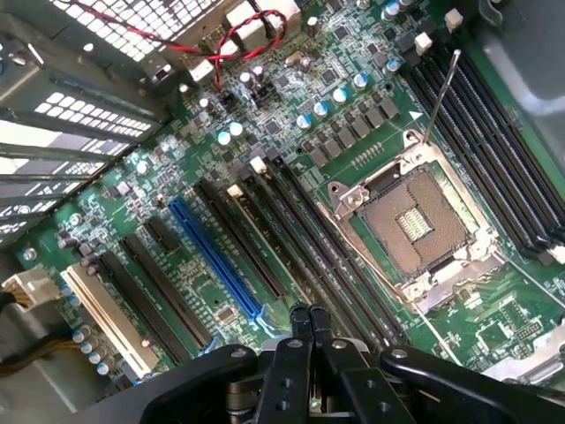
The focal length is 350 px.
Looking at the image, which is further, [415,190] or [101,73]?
[415,190]

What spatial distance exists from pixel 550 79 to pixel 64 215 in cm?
30.0

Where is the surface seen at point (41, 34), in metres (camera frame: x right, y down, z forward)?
(-0.084, -0.063, 0.120)

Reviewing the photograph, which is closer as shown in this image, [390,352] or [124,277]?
[390,352]

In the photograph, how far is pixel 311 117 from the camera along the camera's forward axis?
216 millimetres

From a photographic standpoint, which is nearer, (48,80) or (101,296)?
(48,80)

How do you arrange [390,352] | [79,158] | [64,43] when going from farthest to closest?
[79,158], [64,43], [390,352]

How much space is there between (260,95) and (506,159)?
15.2 cm

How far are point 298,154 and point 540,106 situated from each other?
142 millimetres

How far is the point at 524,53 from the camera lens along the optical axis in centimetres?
18.6

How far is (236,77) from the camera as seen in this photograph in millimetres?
215

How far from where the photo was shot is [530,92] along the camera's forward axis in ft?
0.653

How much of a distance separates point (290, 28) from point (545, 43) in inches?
5.10

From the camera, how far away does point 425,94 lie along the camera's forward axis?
0.678 ft

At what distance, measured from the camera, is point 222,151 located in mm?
221

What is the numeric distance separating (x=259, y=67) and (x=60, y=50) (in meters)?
0.106

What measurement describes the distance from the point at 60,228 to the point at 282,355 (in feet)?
0.660

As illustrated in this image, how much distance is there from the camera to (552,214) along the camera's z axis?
8.39 inches

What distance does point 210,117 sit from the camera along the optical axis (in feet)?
0.719

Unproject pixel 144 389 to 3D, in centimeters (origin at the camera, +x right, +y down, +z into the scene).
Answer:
(-3.3, 4.2, 8.3)

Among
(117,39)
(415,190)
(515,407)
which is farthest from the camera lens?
(415,190)

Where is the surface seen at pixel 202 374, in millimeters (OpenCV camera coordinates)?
(-21, 41, 90)

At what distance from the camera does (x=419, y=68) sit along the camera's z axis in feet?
0.673
